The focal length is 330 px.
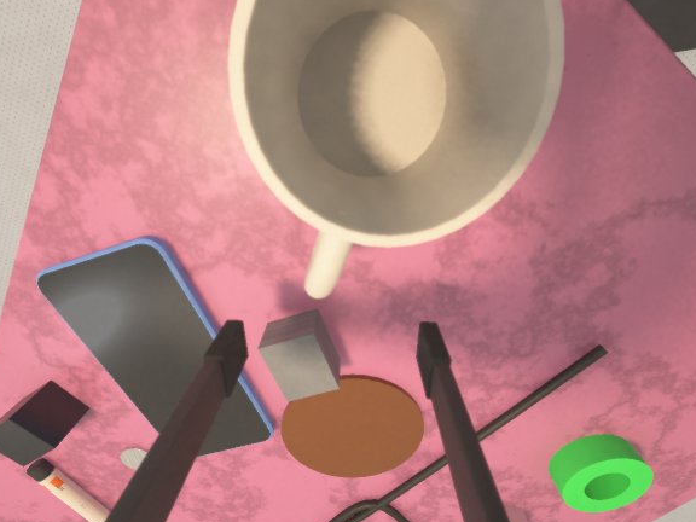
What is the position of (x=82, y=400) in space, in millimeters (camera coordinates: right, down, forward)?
(-180, 95, 226)

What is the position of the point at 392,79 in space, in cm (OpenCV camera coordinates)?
(1.9, -7.8, 14.3)

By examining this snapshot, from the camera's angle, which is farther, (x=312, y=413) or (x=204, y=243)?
(x=312, y=413)

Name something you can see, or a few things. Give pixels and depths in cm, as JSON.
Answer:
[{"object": "coaster", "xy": [354, 428], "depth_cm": 23.1}, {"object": "coin", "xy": [133, 457], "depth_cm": 24.7}, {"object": "mug", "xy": [393, 100], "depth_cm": 14.6}, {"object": "block", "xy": [301, 355], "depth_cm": 17.9}, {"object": "phone", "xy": [150, 334], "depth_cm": 19.3}]

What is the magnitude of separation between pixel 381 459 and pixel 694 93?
0.909ft

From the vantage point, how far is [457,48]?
11.7 cm

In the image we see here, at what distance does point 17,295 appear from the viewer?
0.630ft

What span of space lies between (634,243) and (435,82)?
140 mm

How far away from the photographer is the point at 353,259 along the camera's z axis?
0.182 meters

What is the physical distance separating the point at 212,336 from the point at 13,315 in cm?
11.8

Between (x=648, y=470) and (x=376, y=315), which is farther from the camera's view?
(x=648, y=470)

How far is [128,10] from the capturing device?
0.137m

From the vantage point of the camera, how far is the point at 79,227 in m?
0.175

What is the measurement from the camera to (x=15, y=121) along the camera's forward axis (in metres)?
0.983

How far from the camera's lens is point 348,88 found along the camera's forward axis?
144mm

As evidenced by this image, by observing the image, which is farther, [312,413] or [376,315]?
[312,413]

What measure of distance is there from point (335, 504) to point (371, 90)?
30.9 centimetres

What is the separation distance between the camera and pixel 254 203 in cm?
16.9
